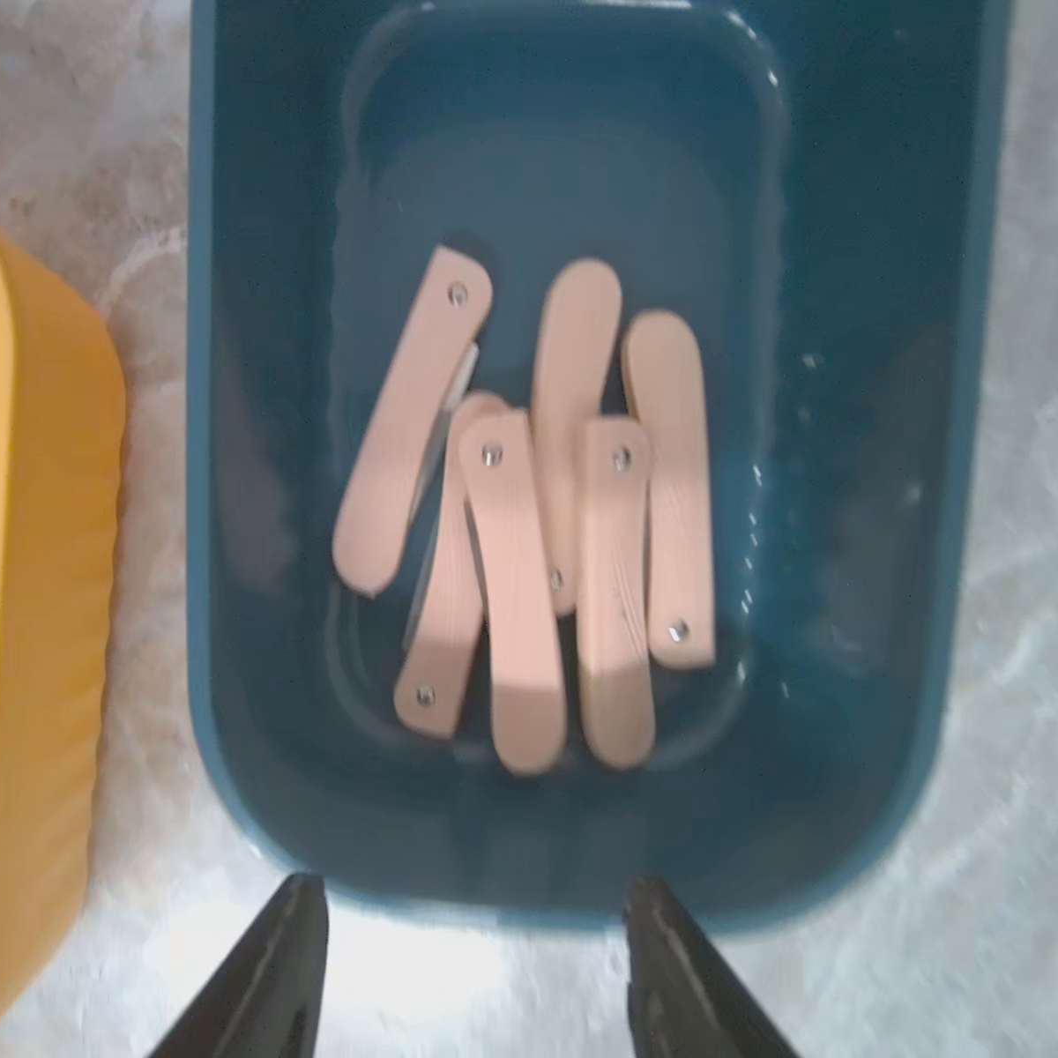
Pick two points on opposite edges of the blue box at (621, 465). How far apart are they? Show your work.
Real span ≈ 16.7 cm
Endpoints: (188, 463), (970, 468)
Span in the image = √((970 - 188)² + (468 - 463)²) = 782 px
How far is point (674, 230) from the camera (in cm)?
18.3
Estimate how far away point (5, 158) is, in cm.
19.7
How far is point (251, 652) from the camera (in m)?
0.151
